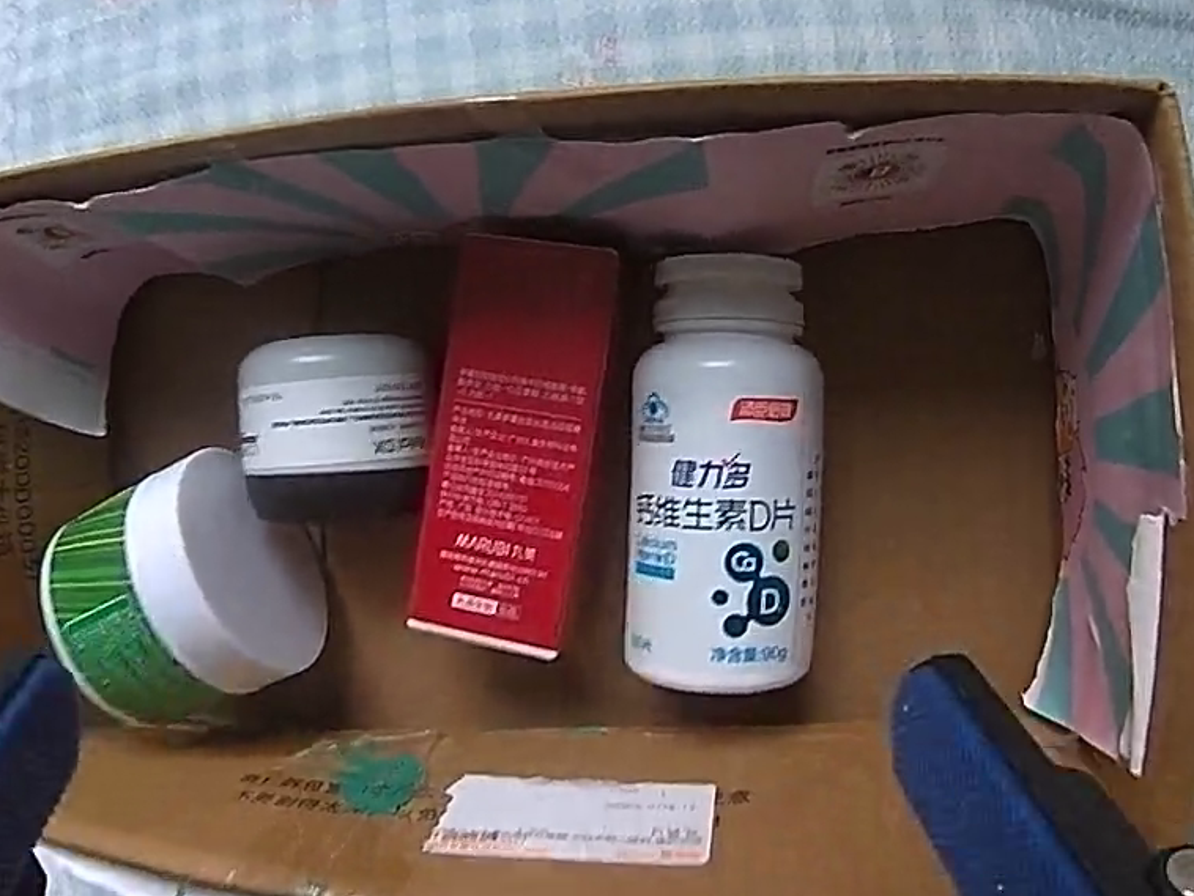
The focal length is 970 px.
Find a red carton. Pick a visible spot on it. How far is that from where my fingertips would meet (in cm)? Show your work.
Where the fingertips would meet: pixel (485, 654), depth ≈ 12.9 cm
Red carton: pixel (517, 448), depth ≈ 23.9 cm
Forward = object depth − fingertip depth = 23.9 − 12.9 = 11.0 cm
Right of the fingertips ≈ 0.9 cm
Down from the fingertips ≈ -2.2 cm
Total distance = √(forward² + right² + down²) = √(11.0² + 0.9² + (-2.2)²) = 11.3 cm
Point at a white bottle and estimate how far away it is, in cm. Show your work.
Position in the image: (725, 479)
Edge pixels: (717, 695), (733, 256)
Size in pixels = √((733 − 717)² + (695 − 256)²) = 439 px
Real size ≈ 10.5 cm
Distance from the camera = focal length × real size / size in pixels = 970 × 10.5 / 439 = 23.2 cm
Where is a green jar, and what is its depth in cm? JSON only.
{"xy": [178, 597], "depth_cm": 23.2}
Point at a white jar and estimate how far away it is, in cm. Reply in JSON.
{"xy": [331, 424], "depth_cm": 24.2}
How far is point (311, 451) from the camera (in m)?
0.241
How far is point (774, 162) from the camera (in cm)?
18.6
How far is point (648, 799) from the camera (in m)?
0.213
